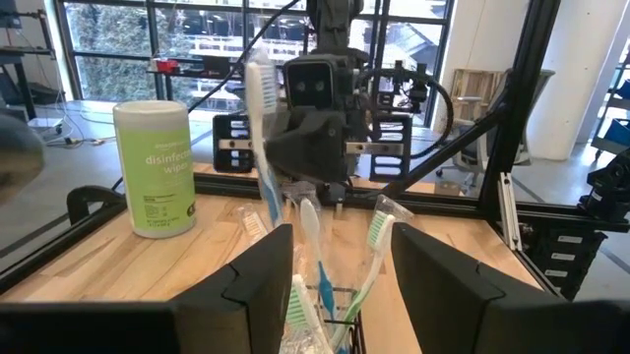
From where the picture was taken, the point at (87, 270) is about 44.6 centimeters away.
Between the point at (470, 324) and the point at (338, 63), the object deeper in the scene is the point at (338, 63).
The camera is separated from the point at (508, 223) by 59.1 centimeters.
